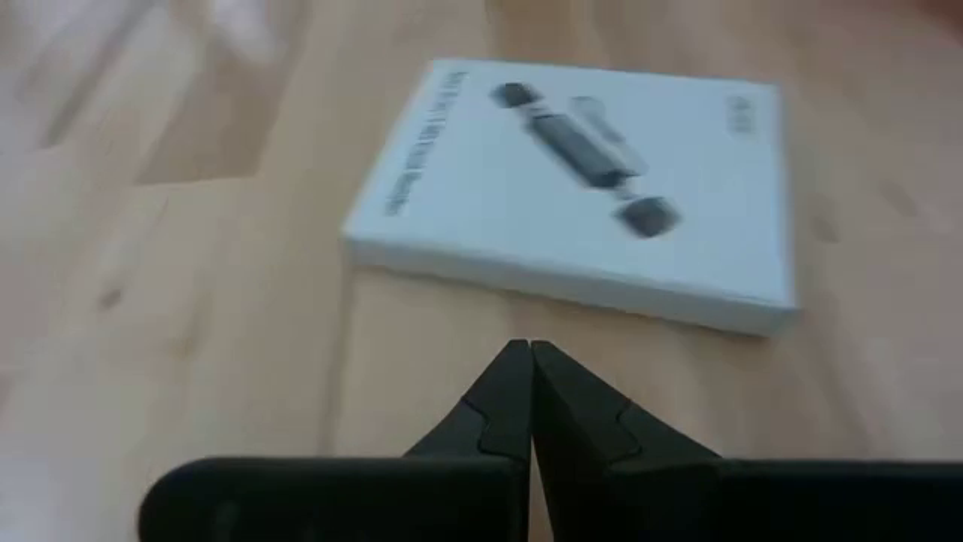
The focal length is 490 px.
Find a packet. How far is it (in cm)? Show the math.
Location: (580, 188)
Edges: (385, 147), (789, 214)
Span in the image = √((789 - 385)² + (214 - 147)²) = 410 px
Real span ≈ 11.5 cm
Distance = focal length · real span / span in the image = 490 · 11.5 / 410 = 13.7 cm
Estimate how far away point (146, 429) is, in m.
0.124
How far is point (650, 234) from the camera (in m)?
0.123
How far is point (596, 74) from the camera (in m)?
0.161
